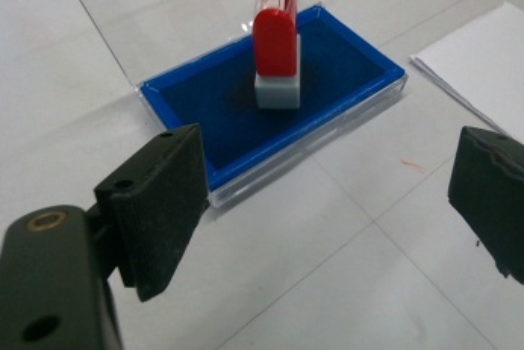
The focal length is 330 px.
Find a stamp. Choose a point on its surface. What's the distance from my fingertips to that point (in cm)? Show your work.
Where the fingertips would meet: pixel (322, 161), depth ≈ 10.8 cm
Stamp: pixel (276, 58), depth ≈ 15.6 cm
Ahead = object depth - fingertip depth = 15.6 - 10.8 = 4.8 cm
Right of the fingertips ≈ -1.9 cm
Down from the fingertips ≈ -5.1 cm
Total distance = √(ahead² + right² + down²) = √(4.8² + (-1.9)² + (-5.1)²) = 7.3 cm
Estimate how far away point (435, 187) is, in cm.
17.5
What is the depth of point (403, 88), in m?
0.211
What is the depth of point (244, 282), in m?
0.147
